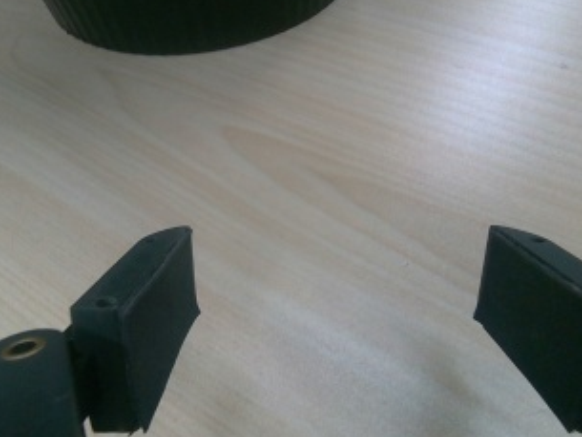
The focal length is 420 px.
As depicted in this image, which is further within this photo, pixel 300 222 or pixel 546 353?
pixel 300 222

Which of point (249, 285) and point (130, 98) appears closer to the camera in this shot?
point (249, 285)

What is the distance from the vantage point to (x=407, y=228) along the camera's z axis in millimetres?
149

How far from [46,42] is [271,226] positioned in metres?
0.189

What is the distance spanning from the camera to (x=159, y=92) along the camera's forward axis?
0.672 ft

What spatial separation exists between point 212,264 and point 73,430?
0.331ft

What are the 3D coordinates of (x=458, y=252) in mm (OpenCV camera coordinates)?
(58, 12, 142)

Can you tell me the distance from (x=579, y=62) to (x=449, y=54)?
0.201 feet

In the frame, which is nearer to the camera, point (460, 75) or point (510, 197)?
point (510, 197)

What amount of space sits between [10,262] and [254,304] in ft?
0.305

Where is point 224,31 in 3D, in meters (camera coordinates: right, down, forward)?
(-0.035, -0.097, 0.215)

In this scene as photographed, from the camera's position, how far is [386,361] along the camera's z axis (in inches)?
4.82

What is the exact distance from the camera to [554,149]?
0.545 ft

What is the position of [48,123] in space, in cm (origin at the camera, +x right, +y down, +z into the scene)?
(-11.5, -4.5, 19.8)

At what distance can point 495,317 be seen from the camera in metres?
0.090

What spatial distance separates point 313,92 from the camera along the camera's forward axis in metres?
0.197

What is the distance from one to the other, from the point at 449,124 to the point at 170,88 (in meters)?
0.133

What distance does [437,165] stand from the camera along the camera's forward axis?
16.5 cm

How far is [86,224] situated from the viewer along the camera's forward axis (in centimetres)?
16.0

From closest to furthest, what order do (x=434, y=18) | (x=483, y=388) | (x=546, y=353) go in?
(x=546, y=353)
(x=483, y=388)
(x=434, y=18)

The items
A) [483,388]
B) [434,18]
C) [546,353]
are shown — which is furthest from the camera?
[434,18]

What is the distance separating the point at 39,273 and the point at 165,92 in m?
0.103

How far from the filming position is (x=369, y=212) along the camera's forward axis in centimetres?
15.4
